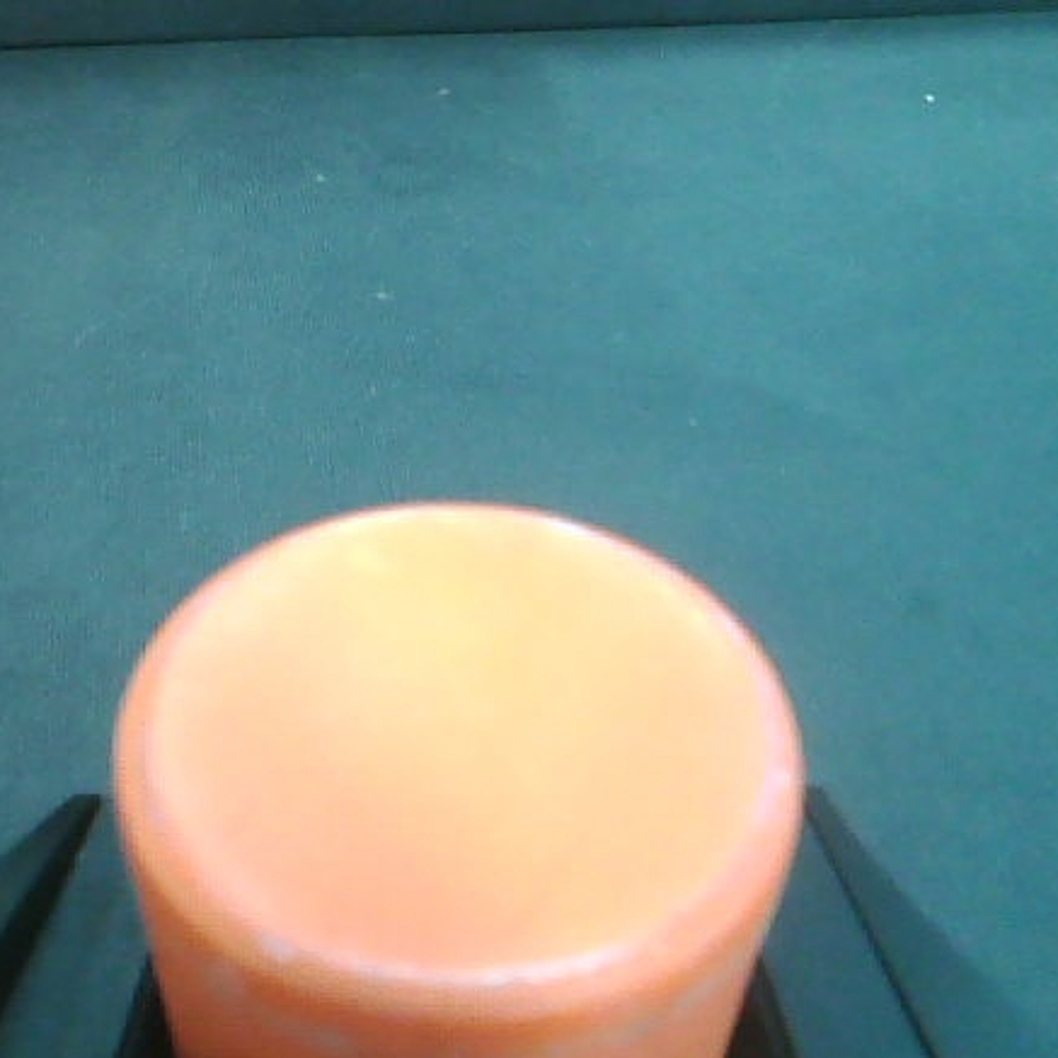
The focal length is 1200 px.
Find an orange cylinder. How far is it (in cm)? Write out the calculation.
Position in the image: (458, 761)
Edge pixels: (124, 832), (795, 832)
Size in the image = 795 - 124 = 671 px
Physical size ≈ 4.4 cm
Distance from the camera = focal length × physical size / size in the image = 1200 × 4.4 / 671 = 7.9 cm
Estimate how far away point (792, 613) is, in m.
0.496
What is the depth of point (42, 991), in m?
0.089
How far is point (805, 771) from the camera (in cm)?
44.5
